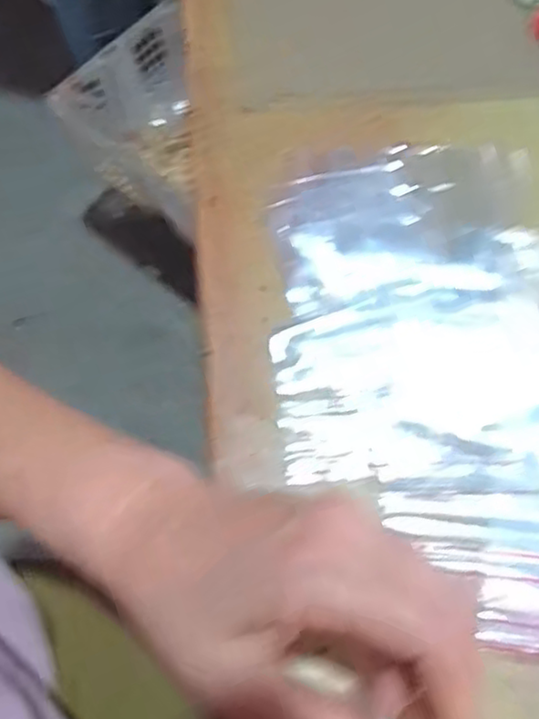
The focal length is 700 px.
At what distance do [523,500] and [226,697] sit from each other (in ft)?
0.559

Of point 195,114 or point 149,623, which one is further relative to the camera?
point 195,114

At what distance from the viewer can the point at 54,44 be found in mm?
1683

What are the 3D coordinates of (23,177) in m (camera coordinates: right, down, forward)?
(-0.484, -0.365, 1.421)

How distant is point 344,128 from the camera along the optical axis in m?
0.417

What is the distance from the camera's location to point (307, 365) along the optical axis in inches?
14.06

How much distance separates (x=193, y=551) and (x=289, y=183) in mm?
235

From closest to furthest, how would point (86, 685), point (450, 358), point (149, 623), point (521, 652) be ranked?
1. point (149, 623)
2. point (521, 652)
3. point (450, 358)
4. point (86, 685)

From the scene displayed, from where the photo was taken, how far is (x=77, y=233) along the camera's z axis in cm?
139.9

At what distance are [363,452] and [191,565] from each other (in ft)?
0.415

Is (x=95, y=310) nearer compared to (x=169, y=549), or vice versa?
(x=169, y=549)

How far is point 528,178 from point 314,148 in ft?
0.422

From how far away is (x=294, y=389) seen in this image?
0.355m

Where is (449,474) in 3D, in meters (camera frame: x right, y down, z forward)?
(0.088, 0.055, 0.334)

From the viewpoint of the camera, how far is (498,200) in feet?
1.265

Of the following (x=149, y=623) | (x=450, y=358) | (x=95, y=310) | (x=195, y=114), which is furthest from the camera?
(x=95, y=310)

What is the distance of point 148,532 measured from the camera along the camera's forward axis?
10.11 inches

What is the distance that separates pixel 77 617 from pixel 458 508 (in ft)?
0.982

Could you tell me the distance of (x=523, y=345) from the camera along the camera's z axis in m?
0.353

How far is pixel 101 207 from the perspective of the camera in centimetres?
138.2

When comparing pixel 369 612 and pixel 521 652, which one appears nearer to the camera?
pixel 369 612

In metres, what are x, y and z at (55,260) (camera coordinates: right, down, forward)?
(-0.414, -0.197, 1.399)

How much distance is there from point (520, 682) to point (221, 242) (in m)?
0.262
